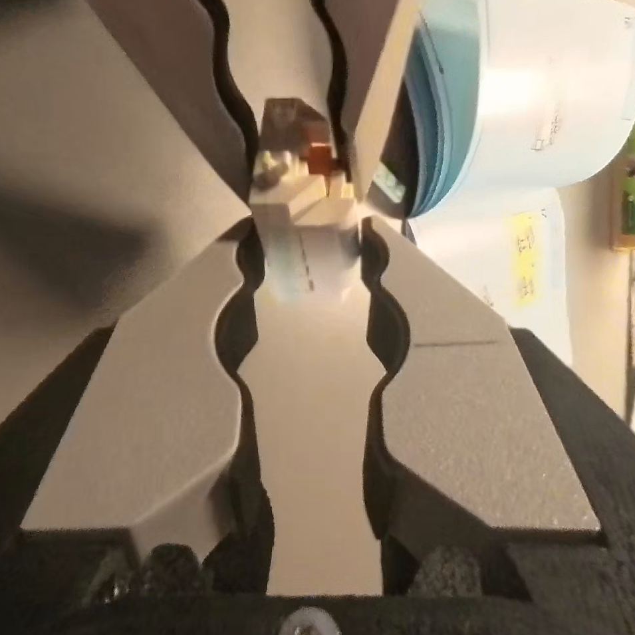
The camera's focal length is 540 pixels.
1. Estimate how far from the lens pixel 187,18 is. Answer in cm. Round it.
10
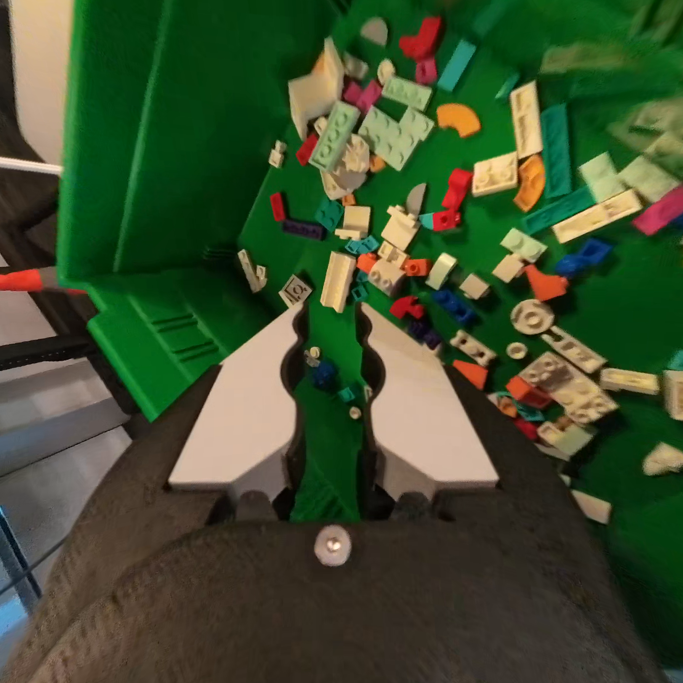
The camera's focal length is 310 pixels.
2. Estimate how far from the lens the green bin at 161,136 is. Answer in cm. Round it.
14
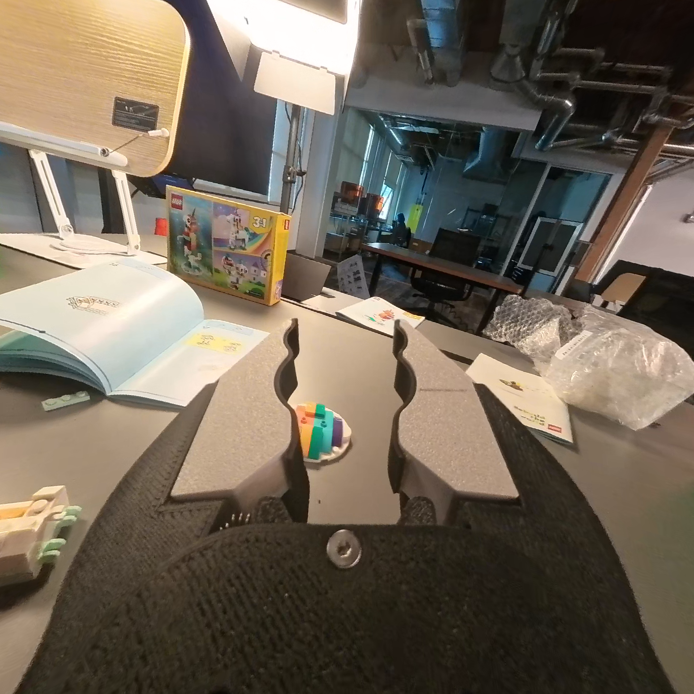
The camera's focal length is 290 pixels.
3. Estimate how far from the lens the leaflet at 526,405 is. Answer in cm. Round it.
36
